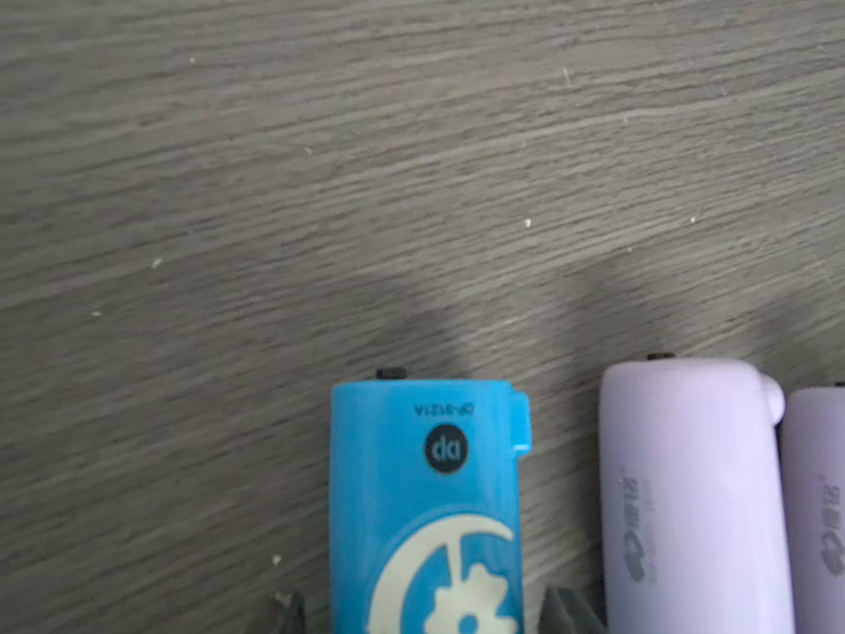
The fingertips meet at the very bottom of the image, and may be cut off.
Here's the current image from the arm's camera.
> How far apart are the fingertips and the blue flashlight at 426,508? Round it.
About 1in
